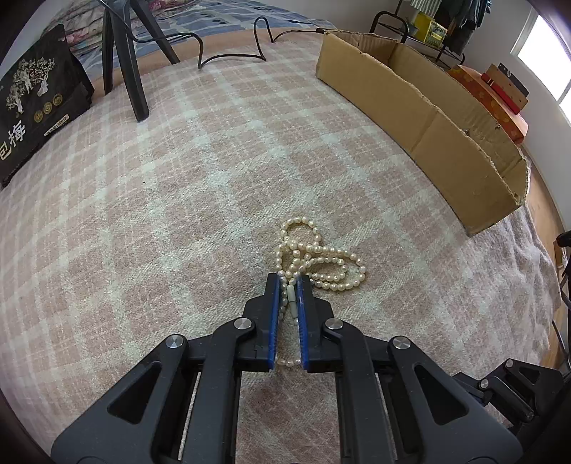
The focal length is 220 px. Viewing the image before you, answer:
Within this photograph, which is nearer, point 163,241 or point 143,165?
point 163,241

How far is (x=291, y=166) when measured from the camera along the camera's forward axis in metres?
0.154

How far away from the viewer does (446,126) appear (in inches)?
4.86

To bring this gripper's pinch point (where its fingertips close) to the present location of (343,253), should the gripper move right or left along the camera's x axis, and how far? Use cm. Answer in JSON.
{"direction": "right", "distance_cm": 3.5}

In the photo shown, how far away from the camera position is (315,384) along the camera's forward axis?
0.097m

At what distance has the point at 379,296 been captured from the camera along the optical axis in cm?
12.2

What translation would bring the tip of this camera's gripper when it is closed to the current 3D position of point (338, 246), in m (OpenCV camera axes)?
(0.033, -0.022, 0.002)

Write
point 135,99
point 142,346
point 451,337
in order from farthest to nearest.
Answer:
point 135,99
point 451,337
point 142,346

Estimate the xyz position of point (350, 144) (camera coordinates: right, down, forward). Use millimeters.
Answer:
(55, -69, 173)

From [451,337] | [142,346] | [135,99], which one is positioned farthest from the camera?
[135,99]

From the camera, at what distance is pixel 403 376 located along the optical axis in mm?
49

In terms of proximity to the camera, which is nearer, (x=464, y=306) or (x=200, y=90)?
(x=464, y=306)

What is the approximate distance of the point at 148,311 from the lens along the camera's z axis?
0.332 ft

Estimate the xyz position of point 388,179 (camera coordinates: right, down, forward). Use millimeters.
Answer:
(82, -37, 161)

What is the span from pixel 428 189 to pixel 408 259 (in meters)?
0.076

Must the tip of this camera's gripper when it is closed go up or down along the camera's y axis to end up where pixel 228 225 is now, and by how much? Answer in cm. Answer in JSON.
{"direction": "up", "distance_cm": 3.5}

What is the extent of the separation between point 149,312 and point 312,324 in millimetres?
92

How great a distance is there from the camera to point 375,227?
0.141m

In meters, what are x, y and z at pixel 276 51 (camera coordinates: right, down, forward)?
(-0.014, -0.255, 0.250)

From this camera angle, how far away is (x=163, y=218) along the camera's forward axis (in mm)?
126

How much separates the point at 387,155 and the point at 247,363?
0.612 ft

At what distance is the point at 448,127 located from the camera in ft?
0.405

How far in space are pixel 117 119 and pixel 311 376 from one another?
11.14 inches

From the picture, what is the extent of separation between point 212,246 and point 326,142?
4.72 inches

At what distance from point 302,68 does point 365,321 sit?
0.934 ft

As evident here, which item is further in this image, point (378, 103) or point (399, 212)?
point (378, 103)

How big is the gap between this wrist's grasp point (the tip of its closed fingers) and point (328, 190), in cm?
6.8
